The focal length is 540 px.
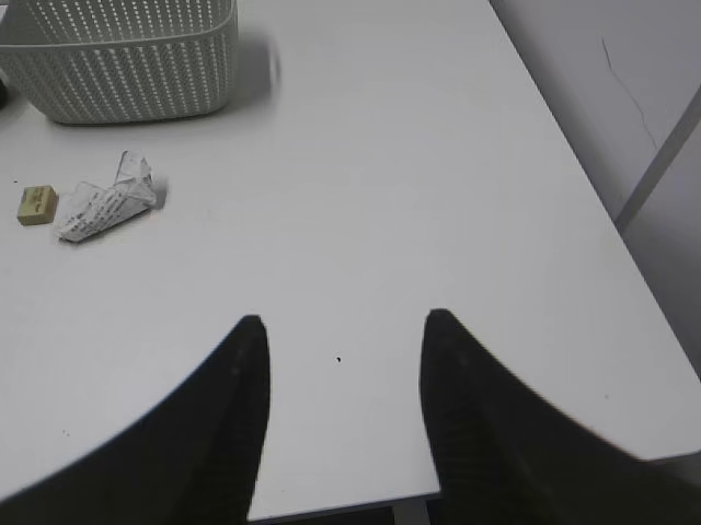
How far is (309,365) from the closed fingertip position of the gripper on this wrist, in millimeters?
239

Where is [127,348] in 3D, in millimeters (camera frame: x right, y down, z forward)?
(-150, 70, 360)

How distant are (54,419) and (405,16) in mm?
514

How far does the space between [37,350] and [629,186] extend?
0.460 metres

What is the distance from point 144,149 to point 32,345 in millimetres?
192

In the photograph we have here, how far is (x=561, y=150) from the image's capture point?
0.474 meters

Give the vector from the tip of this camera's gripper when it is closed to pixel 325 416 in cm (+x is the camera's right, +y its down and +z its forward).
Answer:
(-1.5, 8.2, 21.1)

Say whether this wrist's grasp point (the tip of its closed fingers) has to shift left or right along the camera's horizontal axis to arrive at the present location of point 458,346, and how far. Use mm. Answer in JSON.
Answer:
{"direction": "right", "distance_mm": 21}

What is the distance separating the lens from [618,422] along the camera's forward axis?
33.0 cm

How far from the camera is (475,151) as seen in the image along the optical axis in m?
0.473

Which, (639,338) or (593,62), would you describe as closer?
(639,338)

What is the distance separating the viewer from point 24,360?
1.165 ft

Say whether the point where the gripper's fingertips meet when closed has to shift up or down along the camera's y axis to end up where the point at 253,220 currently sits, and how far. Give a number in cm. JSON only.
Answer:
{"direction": "up", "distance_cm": 4.3}

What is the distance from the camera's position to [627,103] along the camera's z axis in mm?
440

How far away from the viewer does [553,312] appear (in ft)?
1.233

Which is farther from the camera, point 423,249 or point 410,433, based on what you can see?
point 423,249

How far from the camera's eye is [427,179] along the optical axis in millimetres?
452

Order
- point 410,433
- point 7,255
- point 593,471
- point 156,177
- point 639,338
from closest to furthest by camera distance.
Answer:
point 593,471 < point 410,433 < point 639,338 < point 7,255 < point 156,177

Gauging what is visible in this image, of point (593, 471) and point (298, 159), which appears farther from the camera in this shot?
point (298, 159)

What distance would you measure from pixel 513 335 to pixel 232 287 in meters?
0.199

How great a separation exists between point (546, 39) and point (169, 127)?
38.5cm

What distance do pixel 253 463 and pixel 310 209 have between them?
0.337 metres

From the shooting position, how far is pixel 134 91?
0.459 meters

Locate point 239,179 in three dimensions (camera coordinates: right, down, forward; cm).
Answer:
(-9.6, -5.3, 45.3)

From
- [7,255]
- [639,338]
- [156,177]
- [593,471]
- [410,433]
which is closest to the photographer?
[593,471]

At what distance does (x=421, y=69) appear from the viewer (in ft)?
1.790

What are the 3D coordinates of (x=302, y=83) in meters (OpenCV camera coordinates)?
(-0.049, -0.158, 0.533)
